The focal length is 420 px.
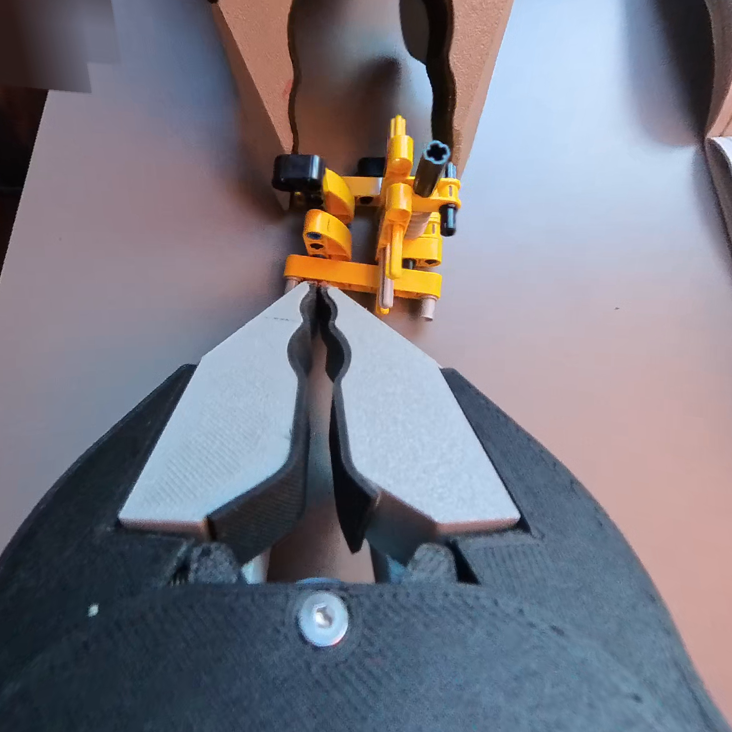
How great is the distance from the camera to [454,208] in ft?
0.419

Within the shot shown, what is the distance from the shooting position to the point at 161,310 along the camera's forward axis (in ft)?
0.486

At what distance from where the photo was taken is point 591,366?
155 mm

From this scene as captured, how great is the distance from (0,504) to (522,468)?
0.163 metres

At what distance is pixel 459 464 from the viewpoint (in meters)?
0.077

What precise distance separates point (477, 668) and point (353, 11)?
222 millimetres

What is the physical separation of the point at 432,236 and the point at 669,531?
0.118 metres

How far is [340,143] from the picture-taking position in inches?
6.35

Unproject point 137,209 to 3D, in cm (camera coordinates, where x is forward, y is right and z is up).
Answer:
(15.3, -9.0, 6.2)

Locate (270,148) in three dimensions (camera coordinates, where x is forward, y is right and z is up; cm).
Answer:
(13.3, -3.2, 7.4)

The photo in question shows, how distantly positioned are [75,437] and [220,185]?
107 millimetres

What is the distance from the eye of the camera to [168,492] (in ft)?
0.221

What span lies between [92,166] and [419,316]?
14.3cm

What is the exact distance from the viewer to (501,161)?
16.4 cm

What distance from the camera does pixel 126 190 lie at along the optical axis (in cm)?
15.3

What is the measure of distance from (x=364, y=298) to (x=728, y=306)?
0.126 metres

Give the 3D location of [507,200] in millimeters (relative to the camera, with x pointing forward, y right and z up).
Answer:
(162, 53, 64)

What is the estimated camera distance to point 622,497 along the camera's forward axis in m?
0.149
